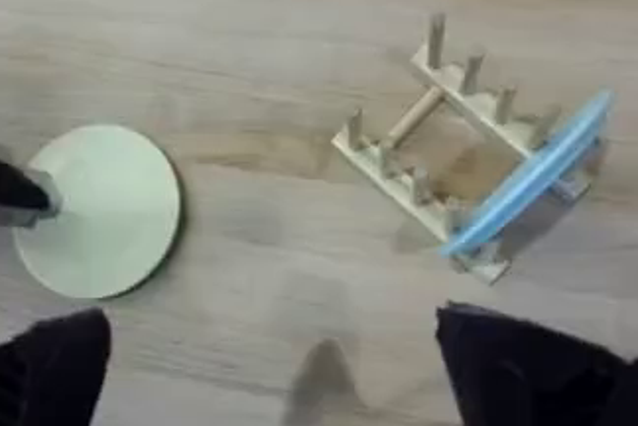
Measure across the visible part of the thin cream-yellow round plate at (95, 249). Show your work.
Actual size ≈ 11.4 cm
Opposite edges: (83, 297), (118, 127)
Apparent size = √((118 - 83)² + (297 - 127)²) = 174 px
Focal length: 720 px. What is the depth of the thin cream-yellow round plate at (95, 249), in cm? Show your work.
Depth = focal length × actual size / apparent size = 720 × 11.4 / 174 = 47.2 cm
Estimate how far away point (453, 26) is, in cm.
44.9
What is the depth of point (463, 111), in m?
0.431
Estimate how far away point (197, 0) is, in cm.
48.5
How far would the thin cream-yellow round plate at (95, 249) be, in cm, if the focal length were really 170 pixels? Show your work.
Depth = focal length × actual size / apparent size = 170 × 11.4 / 174 = 11.1 cm
